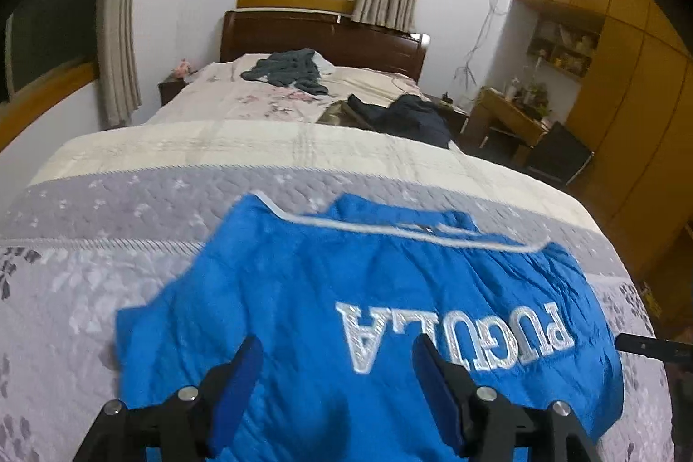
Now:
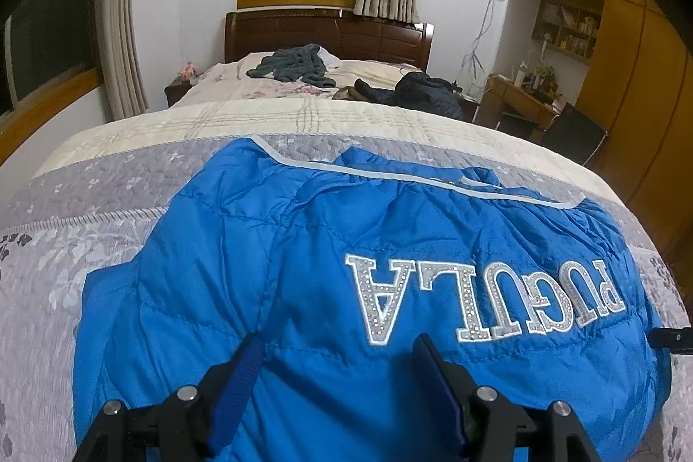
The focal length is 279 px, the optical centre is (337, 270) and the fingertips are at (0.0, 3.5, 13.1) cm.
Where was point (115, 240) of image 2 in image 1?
[132, 271]
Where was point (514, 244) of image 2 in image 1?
[474, 292]
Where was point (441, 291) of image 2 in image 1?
[410, 334]
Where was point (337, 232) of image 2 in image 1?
[328, 283]
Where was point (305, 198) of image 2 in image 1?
[303, 254]
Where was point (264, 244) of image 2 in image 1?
[272, 294]
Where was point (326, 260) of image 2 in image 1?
[320, 306]
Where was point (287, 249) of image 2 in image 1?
[289, 297]
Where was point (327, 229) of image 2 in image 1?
[321, 280]
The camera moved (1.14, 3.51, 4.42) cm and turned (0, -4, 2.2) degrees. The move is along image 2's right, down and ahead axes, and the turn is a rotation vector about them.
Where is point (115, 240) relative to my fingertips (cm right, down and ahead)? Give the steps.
Match in image 1: (132, 271)
Lens distortion: too large to triangulate
Estimated depth ~ 18.8 cm
Right of the camera ~ -19.8 cm
Down from the camera ~ -2.6 cm
Offset = (right, down, depth) - fingertips = (-19.8, -2.6, 18.8) - (0.0, 3.5, 13.1) = (-19.8, -6.1, 5.7) cm
Between the fingers? no
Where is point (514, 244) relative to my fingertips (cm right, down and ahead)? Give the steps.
Match in image 1: (474, 292)
Lens distortion: too large to triangulate
Estimated depth ~ 16.5 cm
Right of the camera ~ 12.3 cm
Down from the camera ~ -1.8 cm
Offset = (right, down, depth) - fingertips = (12.3, -1.8, 16.5) - (0.0, 3.5, 13.1) = (12.3, -5.3, 3.4) cm
Between the fingers? no
